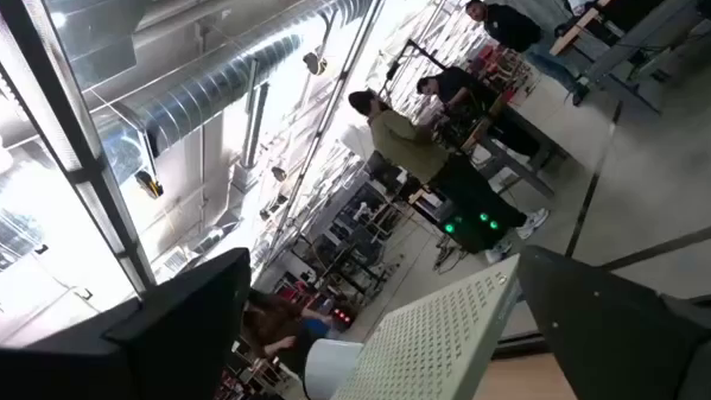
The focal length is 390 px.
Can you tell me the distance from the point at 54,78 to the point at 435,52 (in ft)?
13.281

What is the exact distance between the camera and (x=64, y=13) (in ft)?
5.387

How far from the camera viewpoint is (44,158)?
7.516 ft

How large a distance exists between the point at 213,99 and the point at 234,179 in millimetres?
2052

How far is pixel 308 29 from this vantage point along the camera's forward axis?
3247 mm

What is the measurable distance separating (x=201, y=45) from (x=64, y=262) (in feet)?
7.177

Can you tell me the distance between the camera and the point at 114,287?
4.050 metres

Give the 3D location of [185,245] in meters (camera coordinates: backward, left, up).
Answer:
(-4.834, 2.140, -0.568)

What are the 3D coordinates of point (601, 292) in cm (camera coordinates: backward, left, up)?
(-7.8, -5.0, -1.9)

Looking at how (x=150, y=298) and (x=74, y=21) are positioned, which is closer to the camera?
(x=150, y=298)

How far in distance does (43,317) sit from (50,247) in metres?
0.921

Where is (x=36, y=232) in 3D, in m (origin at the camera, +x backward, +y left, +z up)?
(-2.512, 2.111, -0.212)

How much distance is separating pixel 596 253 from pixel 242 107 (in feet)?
10.734

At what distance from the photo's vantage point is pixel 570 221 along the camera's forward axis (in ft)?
7.873

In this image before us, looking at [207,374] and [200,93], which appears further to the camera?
[200,93]

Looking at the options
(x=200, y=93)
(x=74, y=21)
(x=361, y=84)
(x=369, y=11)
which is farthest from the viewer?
(x=361, y=84)

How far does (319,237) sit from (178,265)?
5.792 ft

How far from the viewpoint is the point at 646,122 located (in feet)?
8.063

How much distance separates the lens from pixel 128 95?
251.8cm

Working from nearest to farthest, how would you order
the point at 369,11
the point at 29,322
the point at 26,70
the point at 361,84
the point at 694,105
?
the point at 26,70, the point at 694,105, the point at 29,322, the point at 369,11, the point at 361,84

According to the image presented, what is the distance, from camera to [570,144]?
10.972ft

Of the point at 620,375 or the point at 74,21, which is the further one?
the point at 74,21

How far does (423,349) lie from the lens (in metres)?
0.356
